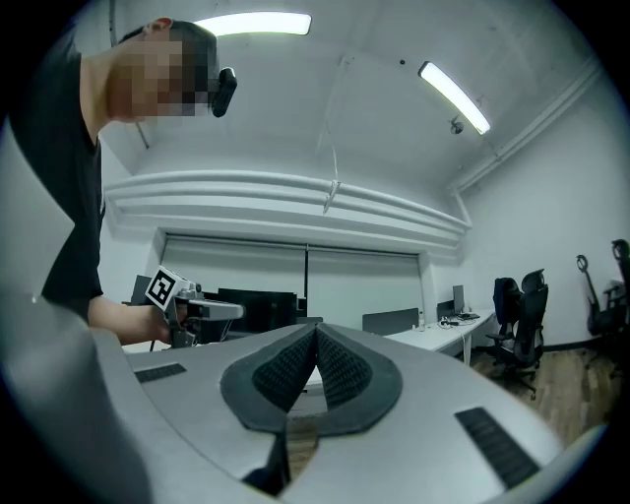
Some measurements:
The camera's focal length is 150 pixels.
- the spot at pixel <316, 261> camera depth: 5.7 feet
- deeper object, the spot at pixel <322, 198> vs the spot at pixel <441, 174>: The spot at pixel <441, 174>
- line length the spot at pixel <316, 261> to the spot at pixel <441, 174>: 9.7 feet
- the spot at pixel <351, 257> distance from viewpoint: 6.1 feet
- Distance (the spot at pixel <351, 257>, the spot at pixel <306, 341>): 6.0 feet
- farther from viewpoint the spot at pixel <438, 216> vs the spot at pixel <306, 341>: The spot at pixel <438, 216>
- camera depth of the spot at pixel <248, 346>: 0.2 feet
